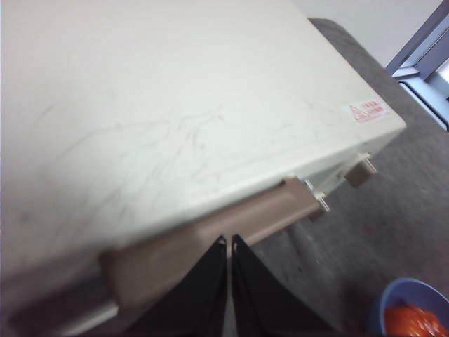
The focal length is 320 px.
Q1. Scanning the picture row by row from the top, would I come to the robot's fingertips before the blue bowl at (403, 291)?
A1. Yes.

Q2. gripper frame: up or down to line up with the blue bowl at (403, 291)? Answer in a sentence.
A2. To aim directly at the blue bowl at (403, 291), the end effector must shift, in its own frame, down.

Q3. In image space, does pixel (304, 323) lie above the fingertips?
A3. No.

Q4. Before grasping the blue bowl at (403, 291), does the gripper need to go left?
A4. no

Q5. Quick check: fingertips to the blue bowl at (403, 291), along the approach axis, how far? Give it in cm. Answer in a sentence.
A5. The forward offset of the blue bowl at (403, 291) from the gripper's fingertips along the gripper's axis is 20.2 cm.

